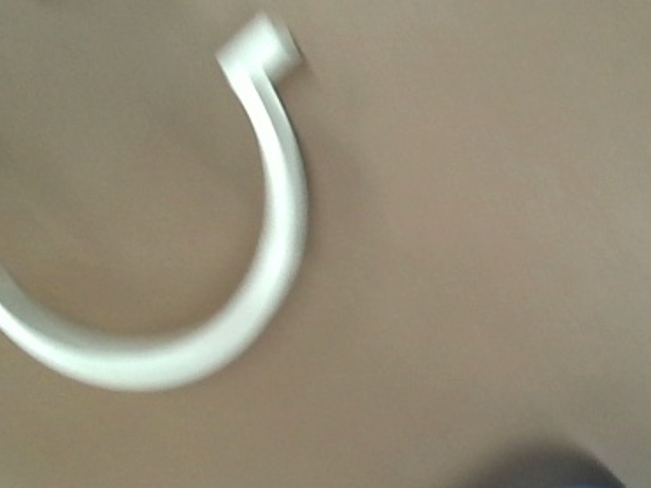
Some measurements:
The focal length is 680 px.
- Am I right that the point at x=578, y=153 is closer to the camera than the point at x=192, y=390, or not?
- Yes.
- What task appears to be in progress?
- The task is unclear, as the blurred view shows no definite manipulation taking place.
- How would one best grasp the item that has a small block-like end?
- Grip it gently across its narrow band.
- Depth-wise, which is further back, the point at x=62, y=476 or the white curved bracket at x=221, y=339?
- It's the point at x=62, y=476.
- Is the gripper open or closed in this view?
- The state of the gripper cannot be determined, as its jaws are not clearly visible.
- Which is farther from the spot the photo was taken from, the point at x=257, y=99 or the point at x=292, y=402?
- I think the point at x=292, y=402.
